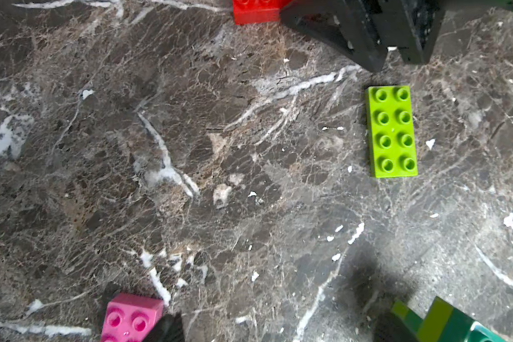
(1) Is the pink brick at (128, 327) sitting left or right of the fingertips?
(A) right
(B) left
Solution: (B)
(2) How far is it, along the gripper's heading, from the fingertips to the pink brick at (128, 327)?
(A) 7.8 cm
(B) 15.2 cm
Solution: (A)
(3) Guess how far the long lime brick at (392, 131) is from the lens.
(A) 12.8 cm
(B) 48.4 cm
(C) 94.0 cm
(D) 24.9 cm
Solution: (D)
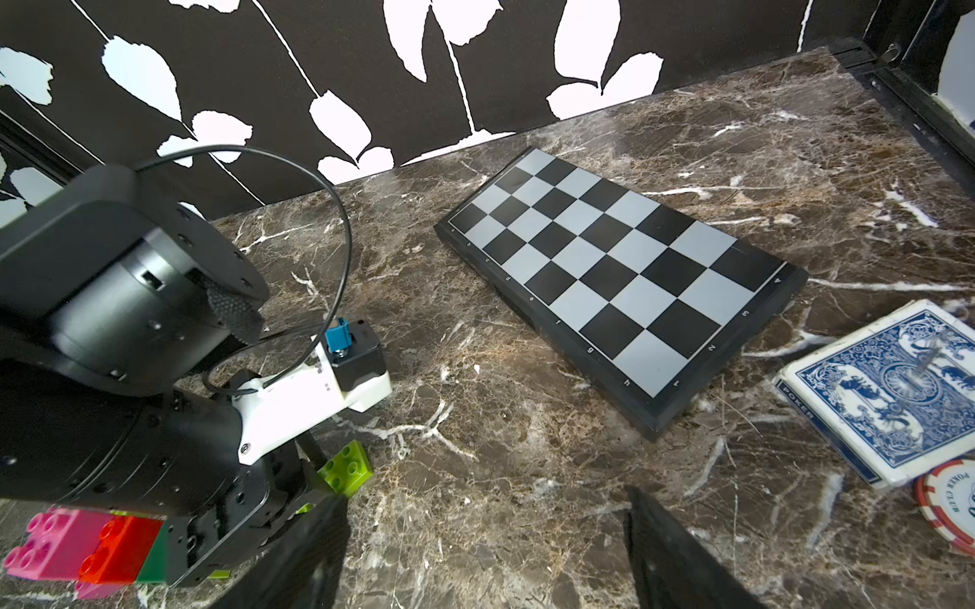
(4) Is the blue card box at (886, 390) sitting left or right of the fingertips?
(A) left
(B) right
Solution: (B)
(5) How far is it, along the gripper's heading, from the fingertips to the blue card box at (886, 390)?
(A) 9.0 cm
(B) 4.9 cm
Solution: (A)
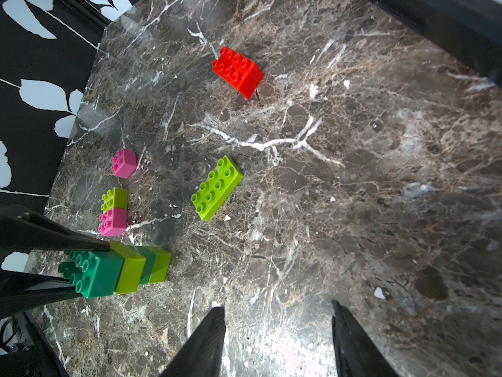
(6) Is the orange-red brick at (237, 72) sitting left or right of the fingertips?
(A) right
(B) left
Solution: (B)
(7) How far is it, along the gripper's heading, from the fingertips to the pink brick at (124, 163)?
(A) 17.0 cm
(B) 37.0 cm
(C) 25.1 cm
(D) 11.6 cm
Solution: (C)
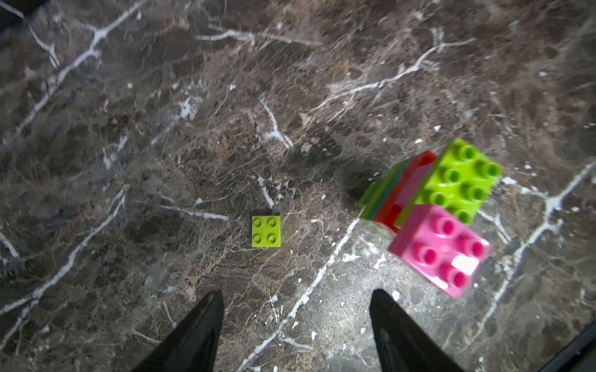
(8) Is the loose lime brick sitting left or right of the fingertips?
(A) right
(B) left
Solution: (B)
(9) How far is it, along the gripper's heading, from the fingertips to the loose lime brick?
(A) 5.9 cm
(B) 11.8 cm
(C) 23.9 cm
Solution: (B)
